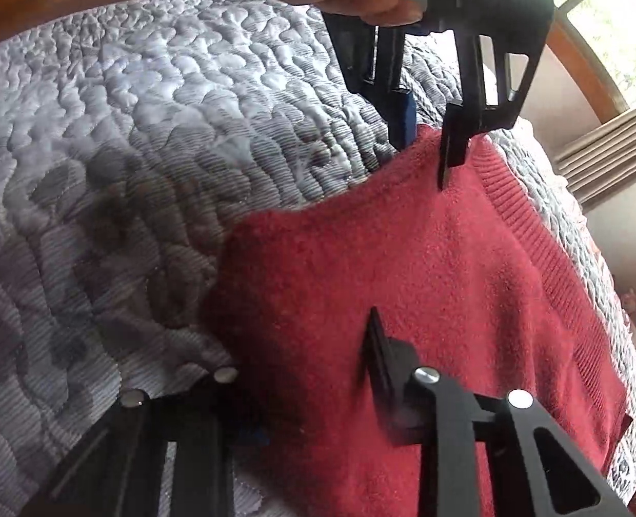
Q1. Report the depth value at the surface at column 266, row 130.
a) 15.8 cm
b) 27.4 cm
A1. a

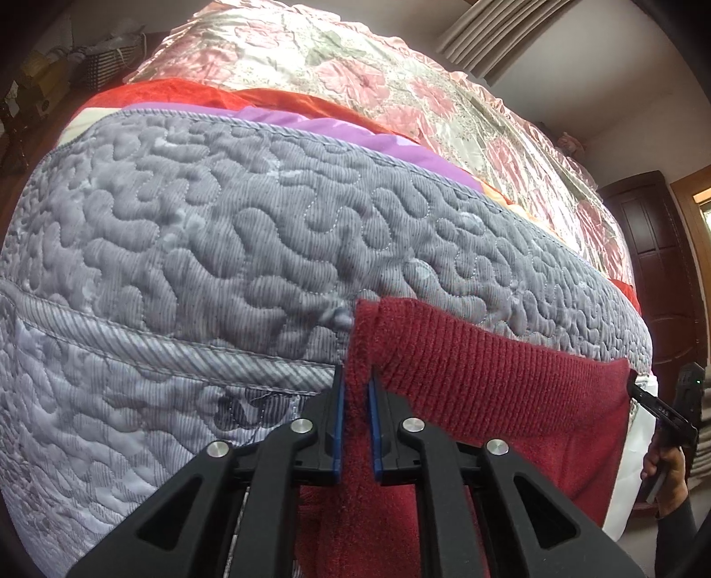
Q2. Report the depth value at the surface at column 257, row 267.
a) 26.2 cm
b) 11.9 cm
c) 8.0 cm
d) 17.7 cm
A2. b

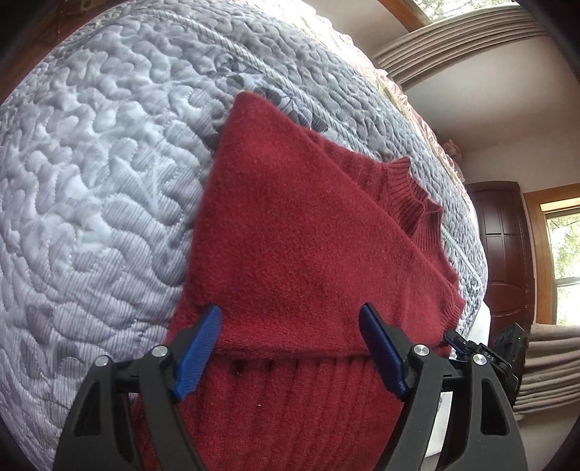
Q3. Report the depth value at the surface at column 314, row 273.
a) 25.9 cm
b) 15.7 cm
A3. b

